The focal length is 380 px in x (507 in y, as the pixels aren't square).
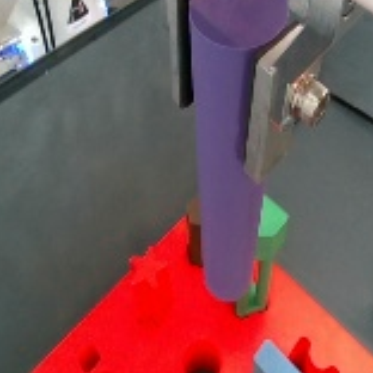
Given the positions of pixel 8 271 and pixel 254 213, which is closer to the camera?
pixel 254 213

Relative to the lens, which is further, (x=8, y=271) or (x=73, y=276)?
(x=73, y=276)

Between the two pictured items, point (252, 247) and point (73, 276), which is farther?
point (73, 276)

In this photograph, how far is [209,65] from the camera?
12.5cm

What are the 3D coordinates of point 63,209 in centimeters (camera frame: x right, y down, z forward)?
(-12.8, 1.8, 39.6)

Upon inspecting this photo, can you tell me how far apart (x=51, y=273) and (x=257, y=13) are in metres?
0.327

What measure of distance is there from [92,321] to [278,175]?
0.966 ft

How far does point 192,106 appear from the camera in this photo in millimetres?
483

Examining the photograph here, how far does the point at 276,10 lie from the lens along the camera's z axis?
123 mm

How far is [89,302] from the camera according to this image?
0.406m

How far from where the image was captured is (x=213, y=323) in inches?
14.12

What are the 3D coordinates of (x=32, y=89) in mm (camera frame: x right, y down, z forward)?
(-157, -74, 389)

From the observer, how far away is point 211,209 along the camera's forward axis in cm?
17.8

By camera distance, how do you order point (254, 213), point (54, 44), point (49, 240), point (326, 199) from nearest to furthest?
point (254, 213), point (49, 240), point (326, 199), point (54, 44)

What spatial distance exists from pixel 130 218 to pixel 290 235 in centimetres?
20.1

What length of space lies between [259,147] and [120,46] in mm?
348

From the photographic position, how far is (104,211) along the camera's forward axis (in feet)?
1.373

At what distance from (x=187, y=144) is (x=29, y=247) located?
0.671 feet

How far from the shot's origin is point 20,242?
373 millimetres

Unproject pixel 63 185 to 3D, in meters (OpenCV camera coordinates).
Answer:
(-0.129, -0.001, 0.398)

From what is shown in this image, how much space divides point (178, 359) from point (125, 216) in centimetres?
14.3

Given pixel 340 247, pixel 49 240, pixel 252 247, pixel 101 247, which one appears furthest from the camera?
pixel 340 247

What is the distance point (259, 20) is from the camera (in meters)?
0.122
